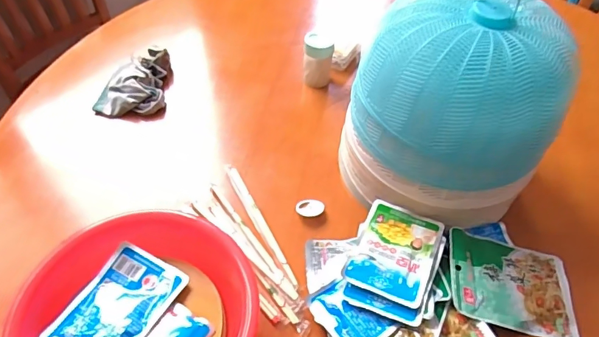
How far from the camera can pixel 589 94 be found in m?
0.763

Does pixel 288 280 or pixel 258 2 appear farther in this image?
pixel 258 2

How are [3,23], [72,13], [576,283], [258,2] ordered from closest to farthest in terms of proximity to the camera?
1. [576,283]
2. [258,2]
3. [3,23]
4. [72,13]

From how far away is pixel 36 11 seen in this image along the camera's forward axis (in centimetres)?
123.0

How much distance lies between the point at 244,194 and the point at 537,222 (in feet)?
1.284

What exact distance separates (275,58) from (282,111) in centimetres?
14.4

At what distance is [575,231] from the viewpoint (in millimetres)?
594

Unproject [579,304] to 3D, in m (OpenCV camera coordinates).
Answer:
(0.326, 0.158, 0.533)

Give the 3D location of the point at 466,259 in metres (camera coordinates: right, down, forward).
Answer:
(0.196, 0.107, 0.537)

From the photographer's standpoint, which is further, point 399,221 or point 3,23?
point 3,23

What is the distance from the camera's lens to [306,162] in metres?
0.673

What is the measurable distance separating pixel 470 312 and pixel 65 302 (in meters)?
0.426

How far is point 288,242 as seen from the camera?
56.6 centimetres

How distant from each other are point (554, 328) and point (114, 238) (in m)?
0.496

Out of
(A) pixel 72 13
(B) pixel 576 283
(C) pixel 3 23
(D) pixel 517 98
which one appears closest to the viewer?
(D) pixel 517 98

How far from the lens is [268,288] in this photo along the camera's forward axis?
0.525 metres

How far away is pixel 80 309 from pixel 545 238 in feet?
1.840

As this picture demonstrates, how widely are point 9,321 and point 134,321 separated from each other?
11.2 cm

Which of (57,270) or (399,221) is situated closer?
(57,270)

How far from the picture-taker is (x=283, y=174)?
2.133 ft

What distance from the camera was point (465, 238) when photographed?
55.4 centimetres

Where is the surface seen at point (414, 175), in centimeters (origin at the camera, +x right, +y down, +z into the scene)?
(13.1, 0.8, 52.3)

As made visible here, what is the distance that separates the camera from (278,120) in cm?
73.1
